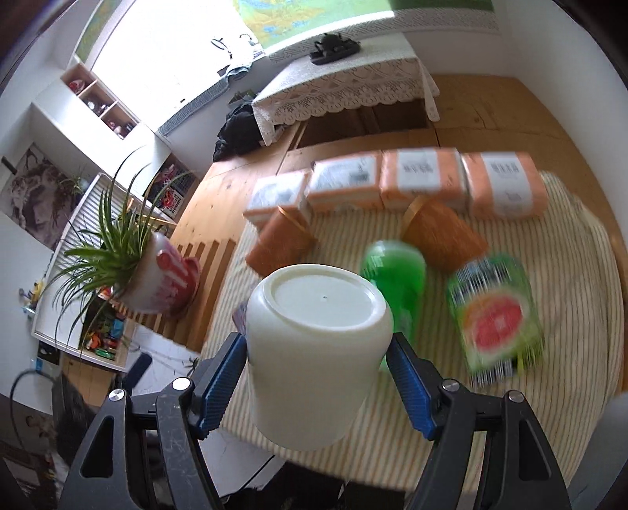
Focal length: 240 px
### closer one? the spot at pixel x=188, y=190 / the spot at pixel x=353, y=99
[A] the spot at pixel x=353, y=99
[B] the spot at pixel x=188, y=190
A

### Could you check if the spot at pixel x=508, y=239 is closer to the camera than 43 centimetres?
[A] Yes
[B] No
A

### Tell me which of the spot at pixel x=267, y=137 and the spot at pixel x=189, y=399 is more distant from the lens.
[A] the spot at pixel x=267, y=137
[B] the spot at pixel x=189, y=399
A

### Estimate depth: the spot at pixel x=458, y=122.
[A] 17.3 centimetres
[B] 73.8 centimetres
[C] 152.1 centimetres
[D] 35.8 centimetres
B

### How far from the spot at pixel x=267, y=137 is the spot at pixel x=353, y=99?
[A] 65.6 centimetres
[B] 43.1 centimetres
B

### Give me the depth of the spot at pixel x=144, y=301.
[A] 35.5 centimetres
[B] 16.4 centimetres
A

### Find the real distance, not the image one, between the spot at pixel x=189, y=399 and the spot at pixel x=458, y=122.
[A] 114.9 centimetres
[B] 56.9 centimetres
A

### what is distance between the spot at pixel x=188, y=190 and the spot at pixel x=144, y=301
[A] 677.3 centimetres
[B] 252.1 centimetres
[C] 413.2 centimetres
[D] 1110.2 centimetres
B

